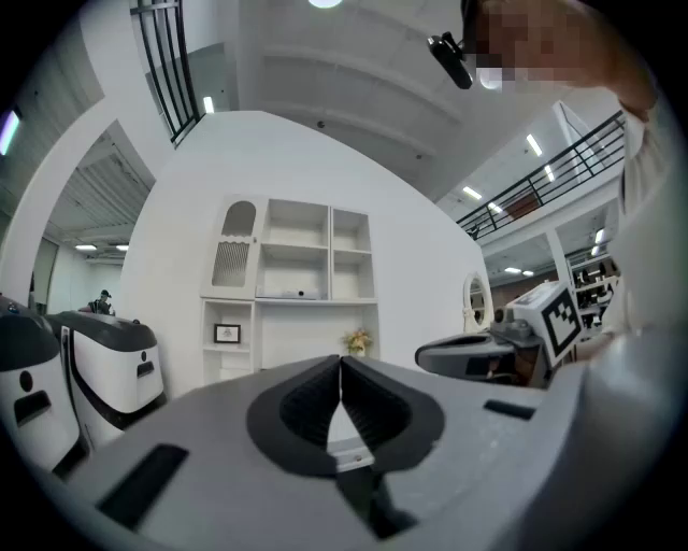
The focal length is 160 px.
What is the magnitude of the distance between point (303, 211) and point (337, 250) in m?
0.396

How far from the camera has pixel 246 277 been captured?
0.766 meters

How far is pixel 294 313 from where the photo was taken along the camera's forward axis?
1.033 m

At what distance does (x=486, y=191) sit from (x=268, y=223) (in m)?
6.967

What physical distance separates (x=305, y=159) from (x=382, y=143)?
4.047 m

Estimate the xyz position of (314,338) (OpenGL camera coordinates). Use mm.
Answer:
(-195, -421, -1032)

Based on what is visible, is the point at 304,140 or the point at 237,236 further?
the point at 304,140

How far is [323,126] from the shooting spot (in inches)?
133.61

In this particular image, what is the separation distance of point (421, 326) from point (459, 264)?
3.378 ft

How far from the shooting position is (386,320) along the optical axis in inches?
47.72

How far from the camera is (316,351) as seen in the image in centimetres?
101.3

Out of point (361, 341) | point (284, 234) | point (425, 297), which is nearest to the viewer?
point (361, 341)

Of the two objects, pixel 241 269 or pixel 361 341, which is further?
pixel 361 341

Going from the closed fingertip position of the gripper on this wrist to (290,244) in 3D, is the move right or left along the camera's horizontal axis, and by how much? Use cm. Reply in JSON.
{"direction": "left", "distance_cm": 31.1}

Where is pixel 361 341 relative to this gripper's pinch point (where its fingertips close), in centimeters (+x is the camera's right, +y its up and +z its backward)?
(10.8, -37.2, -88.2)

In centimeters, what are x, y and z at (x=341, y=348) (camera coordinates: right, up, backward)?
(-1.6, -50.5, -106.8)

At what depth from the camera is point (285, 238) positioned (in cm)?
114.9

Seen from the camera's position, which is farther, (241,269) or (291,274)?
(291,274)

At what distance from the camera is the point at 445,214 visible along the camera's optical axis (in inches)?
76.06

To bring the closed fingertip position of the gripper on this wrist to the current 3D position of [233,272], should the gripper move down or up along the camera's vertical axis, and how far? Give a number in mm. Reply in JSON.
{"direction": "up", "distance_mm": 68}

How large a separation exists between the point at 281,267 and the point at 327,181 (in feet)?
3.121

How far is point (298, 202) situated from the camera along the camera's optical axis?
38.98 inches

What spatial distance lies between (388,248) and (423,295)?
541 millimetres

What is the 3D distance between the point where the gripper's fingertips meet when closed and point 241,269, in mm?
862

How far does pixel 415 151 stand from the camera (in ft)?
13.870

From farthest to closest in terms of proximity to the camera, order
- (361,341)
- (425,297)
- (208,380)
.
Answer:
(425,297) → (361,341) → (208,380)

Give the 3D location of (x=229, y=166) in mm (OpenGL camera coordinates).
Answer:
(-1052, 1009, -1143)
